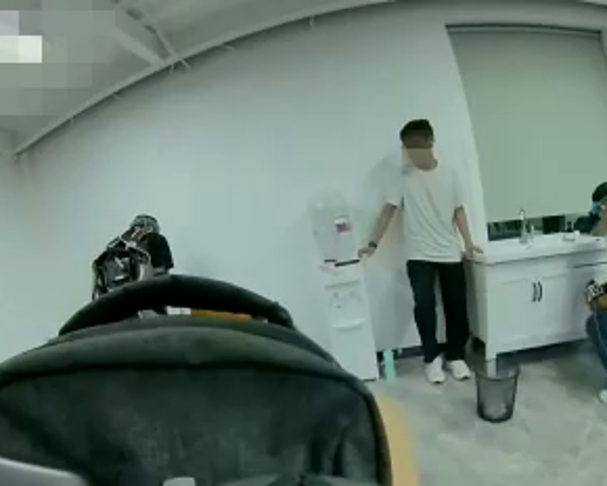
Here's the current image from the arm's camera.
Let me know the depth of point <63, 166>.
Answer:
101 inches.
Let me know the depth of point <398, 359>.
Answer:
84 inches.
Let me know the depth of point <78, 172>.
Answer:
100 inches.
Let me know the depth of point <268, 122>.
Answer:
89 inches.
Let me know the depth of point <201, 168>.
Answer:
93 inches.
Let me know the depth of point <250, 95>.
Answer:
90 inches.
